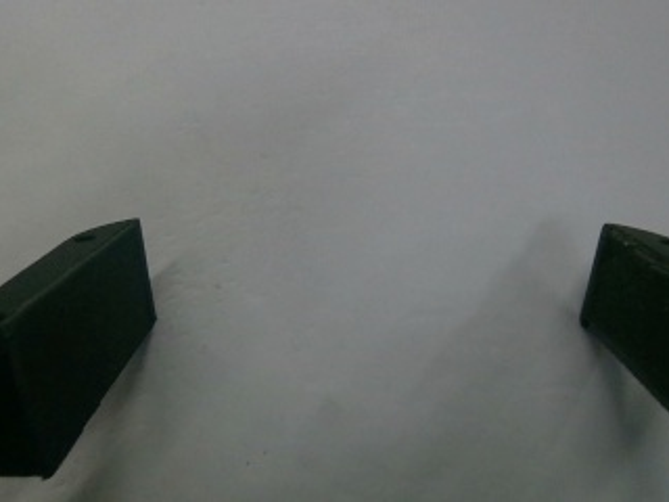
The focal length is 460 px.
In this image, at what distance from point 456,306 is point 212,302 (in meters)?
0.054

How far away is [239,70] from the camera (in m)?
0.126

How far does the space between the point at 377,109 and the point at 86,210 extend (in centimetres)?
7.7

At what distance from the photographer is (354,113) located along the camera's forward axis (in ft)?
0.397

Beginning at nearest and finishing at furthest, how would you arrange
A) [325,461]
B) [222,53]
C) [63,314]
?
[63,314] < [325,461] < [222,53]

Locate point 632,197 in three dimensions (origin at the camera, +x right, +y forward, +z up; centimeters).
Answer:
(7.5, 11.2, 1.3)

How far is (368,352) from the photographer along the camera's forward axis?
95 mm

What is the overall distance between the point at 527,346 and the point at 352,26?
10.2 centimetres

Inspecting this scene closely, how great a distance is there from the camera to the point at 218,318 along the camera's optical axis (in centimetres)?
9.8

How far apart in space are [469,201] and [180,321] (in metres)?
0.072

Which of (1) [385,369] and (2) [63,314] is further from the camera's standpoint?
(1) [385,369]

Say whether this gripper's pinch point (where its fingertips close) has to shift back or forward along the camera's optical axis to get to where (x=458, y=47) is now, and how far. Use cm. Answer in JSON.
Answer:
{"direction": "forward", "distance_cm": 2.1}

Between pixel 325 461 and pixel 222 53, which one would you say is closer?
pixel 325 461

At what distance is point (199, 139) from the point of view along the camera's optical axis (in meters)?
0.117

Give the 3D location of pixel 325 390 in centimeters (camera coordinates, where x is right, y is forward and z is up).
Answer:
(-0.2, 9.2, -2.8)

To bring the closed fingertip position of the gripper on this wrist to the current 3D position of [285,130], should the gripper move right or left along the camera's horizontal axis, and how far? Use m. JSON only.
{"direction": "left", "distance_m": 0.024}

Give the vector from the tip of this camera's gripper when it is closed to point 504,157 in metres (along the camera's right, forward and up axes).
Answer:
(0.033, 0.005, 0.026)

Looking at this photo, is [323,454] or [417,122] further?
[417,122]

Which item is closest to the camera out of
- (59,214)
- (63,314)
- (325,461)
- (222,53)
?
(63,314)

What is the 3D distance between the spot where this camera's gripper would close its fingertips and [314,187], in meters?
0.024

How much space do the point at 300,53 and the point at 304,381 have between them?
0.091 metres

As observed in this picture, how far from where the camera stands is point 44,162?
0.113 metres

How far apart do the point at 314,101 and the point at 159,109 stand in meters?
0.041

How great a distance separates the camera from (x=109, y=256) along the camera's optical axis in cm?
7.5

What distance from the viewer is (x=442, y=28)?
13.5 cm

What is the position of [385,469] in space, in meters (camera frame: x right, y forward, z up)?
(0.010, 0.086, -0.042)

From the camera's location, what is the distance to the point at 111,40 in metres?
0.130
